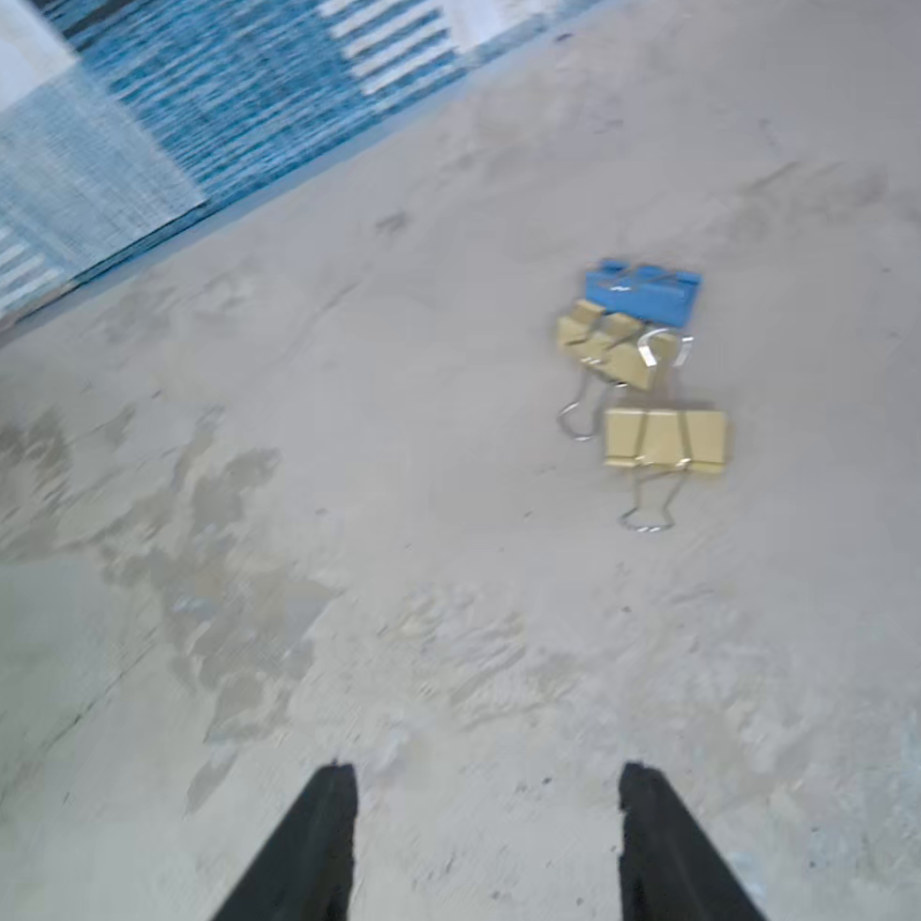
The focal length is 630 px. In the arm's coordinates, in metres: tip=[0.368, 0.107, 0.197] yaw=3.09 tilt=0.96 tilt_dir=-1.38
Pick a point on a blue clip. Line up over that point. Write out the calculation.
Blue clip: at (649, 292)
Going straight down, the gripper lands at: (637, 796)
Offset right in the image: about 0.028 m
Offset up in the image: about 0.199 m
Image right, in the arm's axes = (cos(yaw), sin(yaw)) = (cos(3.09), sin(3.09)) = (-0.999, 0.052)
Image up, in the arm's axes = (-sin(yaw), cos(yaw)) = (-0.052, -0.999)
Move = offset right * image right + offset up * image up = 0.028 * (-0.999, 0.052) + 0.199 * (-0.052, -0.999) = (-0.038, -0.197) m
New position = tip + move = (0.368, 0.107) + (-0.038, -0.197) = (0.330, -0.090) m
Distance to move = sqrt((-0.038)^2 + (-0.197)^2) = 0.201 m
Lined up already (within 0.02 m)? 0.201 >= 0.02, so no
